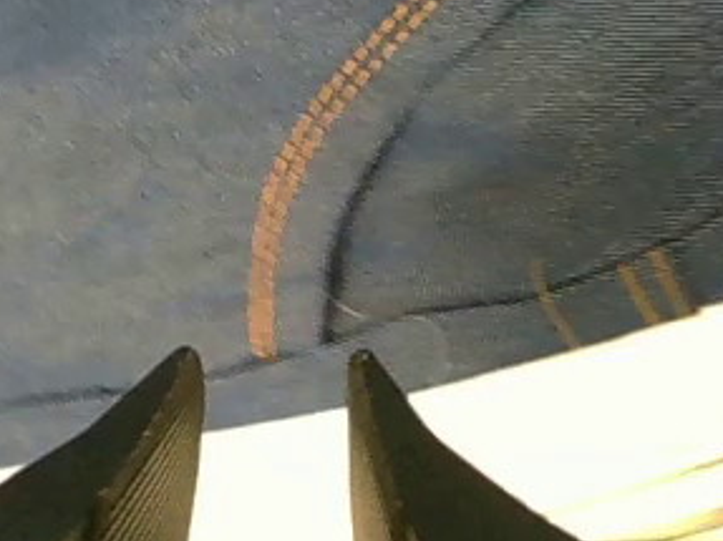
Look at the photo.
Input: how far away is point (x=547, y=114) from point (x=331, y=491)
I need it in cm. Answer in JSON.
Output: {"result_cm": 12.6}
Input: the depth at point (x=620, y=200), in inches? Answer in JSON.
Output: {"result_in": 8.3}
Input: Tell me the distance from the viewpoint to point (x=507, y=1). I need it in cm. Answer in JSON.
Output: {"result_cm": 19.1}
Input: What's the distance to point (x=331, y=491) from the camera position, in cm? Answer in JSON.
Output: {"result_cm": 27.5}
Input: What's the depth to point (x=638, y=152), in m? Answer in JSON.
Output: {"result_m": 0.205}
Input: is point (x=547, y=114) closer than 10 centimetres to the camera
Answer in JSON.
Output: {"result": false}
